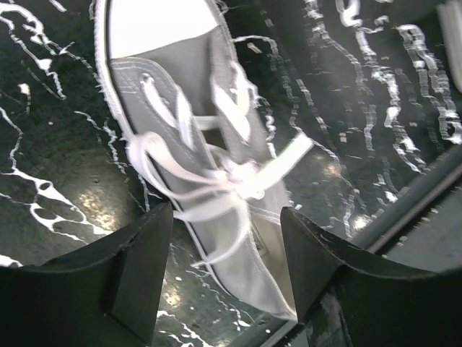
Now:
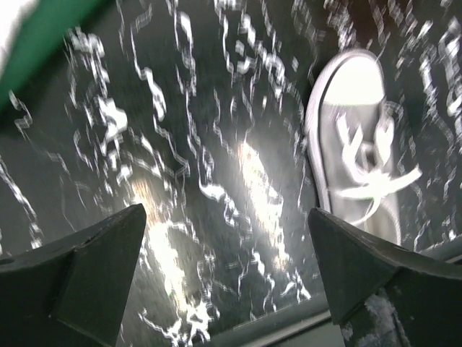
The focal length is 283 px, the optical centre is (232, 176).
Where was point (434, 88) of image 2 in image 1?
out of view
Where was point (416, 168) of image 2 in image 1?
[320, 122]
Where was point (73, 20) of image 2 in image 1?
out of view
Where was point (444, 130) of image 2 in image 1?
[344, 53]
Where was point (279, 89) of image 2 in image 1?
[45, 58]
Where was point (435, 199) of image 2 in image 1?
[357, 157]
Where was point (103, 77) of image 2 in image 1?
out of view
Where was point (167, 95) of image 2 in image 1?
out of view
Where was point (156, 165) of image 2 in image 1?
out of view
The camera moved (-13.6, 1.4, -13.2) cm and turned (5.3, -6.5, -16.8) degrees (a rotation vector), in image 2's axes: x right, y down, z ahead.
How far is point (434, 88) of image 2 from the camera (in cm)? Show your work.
Same point in image 1: out of view, so can't triangulate
Depth by eye ≈ 37.3 cm
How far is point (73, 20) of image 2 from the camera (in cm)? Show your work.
Same point in image 1: out of view, so can't triangulate
Depth by eye ≈ 28.9 cm
